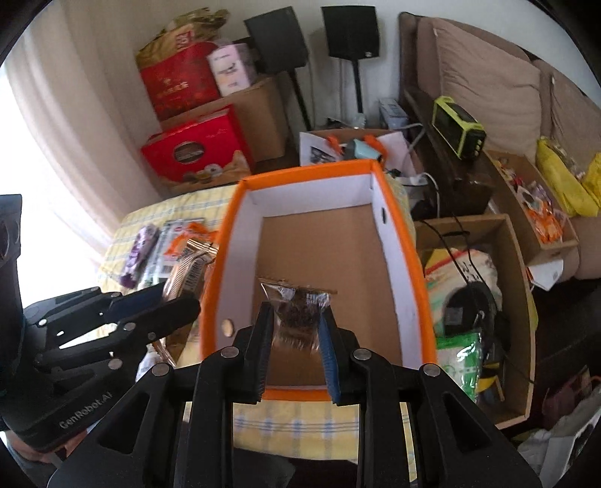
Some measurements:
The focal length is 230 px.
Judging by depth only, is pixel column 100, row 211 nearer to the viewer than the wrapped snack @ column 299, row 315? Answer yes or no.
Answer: no
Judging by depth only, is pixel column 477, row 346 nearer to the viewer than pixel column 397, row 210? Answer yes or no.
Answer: no
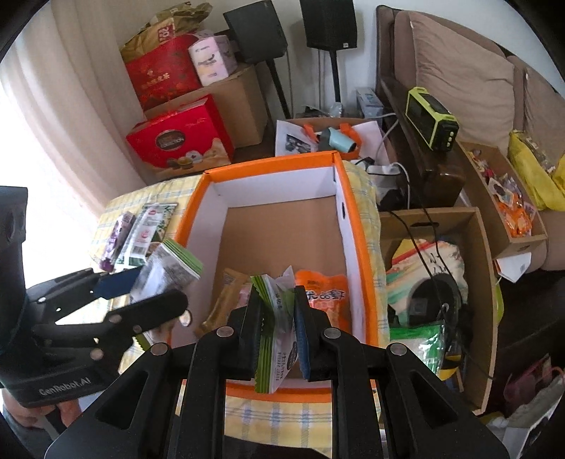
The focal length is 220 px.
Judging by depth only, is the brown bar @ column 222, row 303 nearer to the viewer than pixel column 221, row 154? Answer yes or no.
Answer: yes
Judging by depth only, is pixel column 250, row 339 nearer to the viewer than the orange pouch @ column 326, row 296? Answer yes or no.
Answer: yes
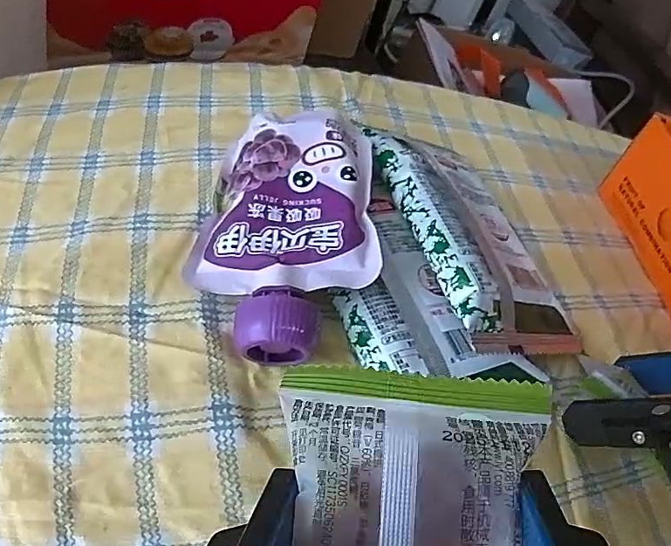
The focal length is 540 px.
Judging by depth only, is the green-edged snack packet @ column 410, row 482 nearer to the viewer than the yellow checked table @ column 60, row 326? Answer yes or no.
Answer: yes
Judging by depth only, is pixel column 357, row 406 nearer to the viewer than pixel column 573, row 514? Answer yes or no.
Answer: yes
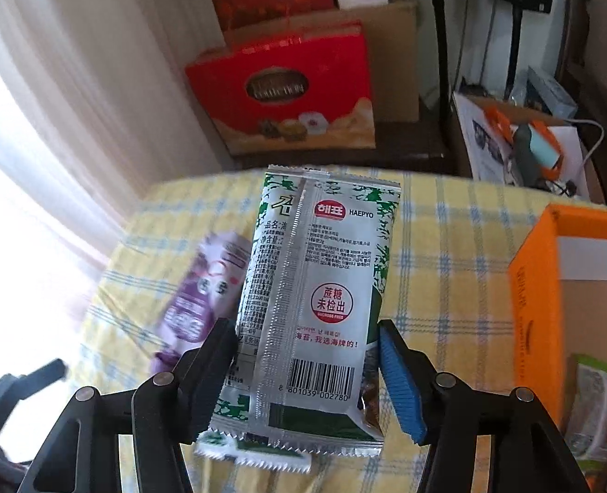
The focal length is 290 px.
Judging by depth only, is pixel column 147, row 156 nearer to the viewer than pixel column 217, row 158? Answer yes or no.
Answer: yes
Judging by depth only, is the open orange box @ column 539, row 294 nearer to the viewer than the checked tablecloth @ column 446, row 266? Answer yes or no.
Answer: yes
